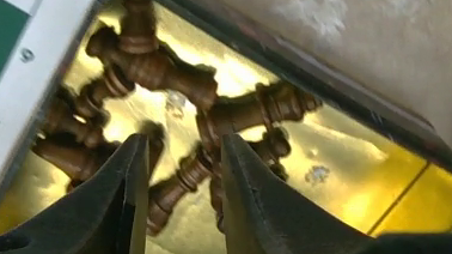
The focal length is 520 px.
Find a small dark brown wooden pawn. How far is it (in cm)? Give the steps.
Position in the image: (153, 70)
Edge pixels: (89, 41), (217, 95)
Apparent size = sqrt((217 - 89)^2 + (95 - 41)^2) = 139 px
True size: about 5.7 cm
Distance = focal length * true size / apparent size = 520 * 5.7 / 139 = 21.3 cm
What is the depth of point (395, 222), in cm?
25.7
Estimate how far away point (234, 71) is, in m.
0.229
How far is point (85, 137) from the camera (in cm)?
22.5
